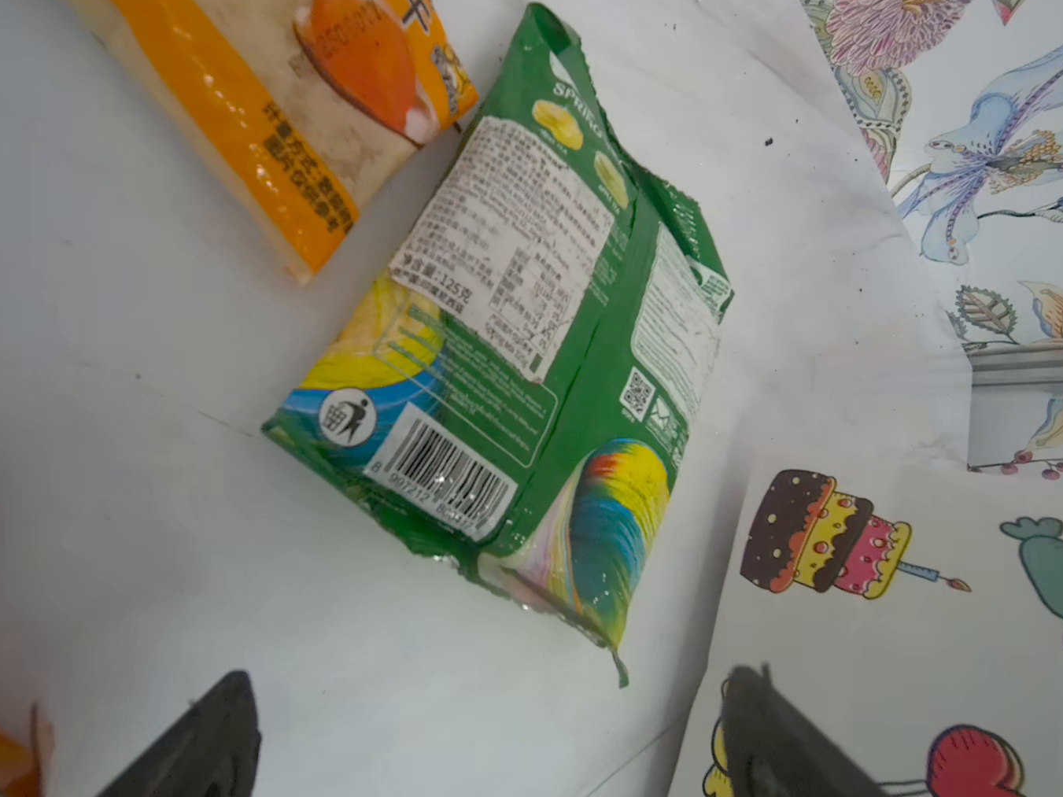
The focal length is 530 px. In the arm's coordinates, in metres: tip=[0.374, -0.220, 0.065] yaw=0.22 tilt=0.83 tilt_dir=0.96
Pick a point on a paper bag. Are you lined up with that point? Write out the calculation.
Paper bag: at (970, 678)
Where the gripper would land if lowered vertically: (352, 621)
Gap right in the picture: about 0.141 m
Gap up in the picture: about -0.020 m
Picture right, in the arm's axes = (cos(yaw), sin(yaw)) = (cos(0.22), sin(0.22)) = (0.976, 0.218)
Picture up, in the arm's axes = (-sin(yaw), cos(yaw)) = (-0.218, 0.976)
Move = gap right * picture right + gap up * picture up = 0.141 * (0.976, 0.218) + (-0.020) * (-0.218, 0.976) = (0.142, 0.011) m
Goal = tip + move = (0.374, -0.220) + (0.142, 0.011) = (0.516, -0.209) m
Distance to move = sqrt(0.142^2 + 0.011^2) = 0.142 m
Lined up (within 0.02 m)? 0.142 >= 0.02, so no
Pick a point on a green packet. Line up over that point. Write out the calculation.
Green packet: at (529, 332)
Where the gripper would land if lowered vertically: (352, 621)
Gap right in the picture: about 0.035 m
Gap up in the picture: about 0.070 m
Picture right, in the arm's axes = (cos(yaw), sin(yaw)) = (cos(0.22), sin(0.22)) = (0.976, 0.218)
Picture up, in the arm's axes = (-sin(yaw), cos(yaw)) = (-0.218, 0.976)
Move = gap right * picture right + gap up * picture up = 0.035 * (0.976, 0.218) + 0.070 * (-0.218, 0.976) = (0.019, 0.076) m
Goal = tip + move = (0.374, -0.220) + (0.019, 0.076) = (0.393, -0.144) m
Distance to move = sqrt(0.019^2 + 0.076^2) = 0.078 m
Already lined up (within 0.02 m)? 0.078 >= 0.02, so no
